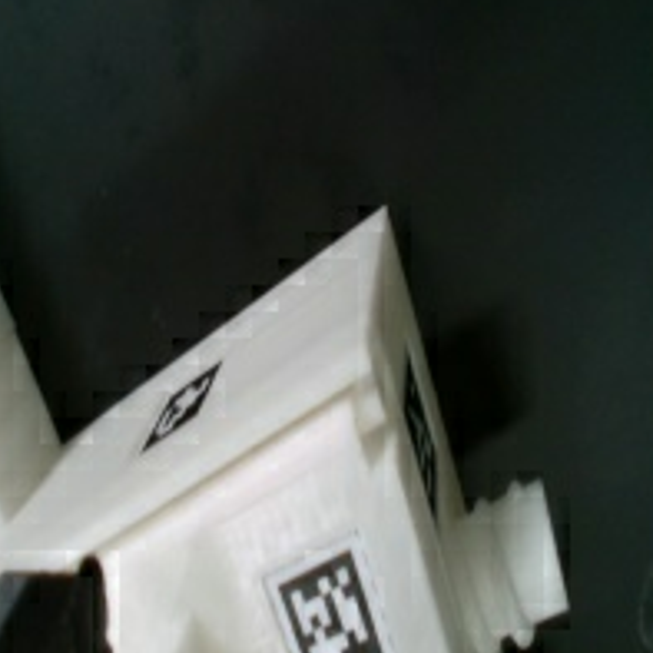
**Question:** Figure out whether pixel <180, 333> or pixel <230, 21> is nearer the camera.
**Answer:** pixel <230, 21>

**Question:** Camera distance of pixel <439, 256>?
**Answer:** 160 mm

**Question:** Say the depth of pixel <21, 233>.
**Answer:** 185 mm

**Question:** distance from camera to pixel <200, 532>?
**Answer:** 126 mm

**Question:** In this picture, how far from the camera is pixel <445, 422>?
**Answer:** 172 mm

